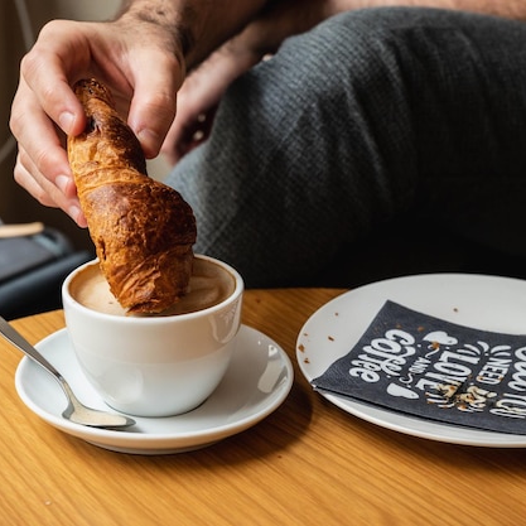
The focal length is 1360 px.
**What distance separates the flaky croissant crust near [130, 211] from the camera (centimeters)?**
It's roughly 71.8 centimeters from the lens.

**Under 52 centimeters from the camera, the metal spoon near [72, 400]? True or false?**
False

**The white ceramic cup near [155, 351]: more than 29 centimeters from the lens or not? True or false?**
True

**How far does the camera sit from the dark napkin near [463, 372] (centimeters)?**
79.0 centimeters.

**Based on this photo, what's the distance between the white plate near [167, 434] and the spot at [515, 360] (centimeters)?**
22.4 centimeters or so.

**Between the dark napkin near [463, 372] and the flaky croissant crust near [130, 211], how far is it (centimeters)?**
22.1 centimeters

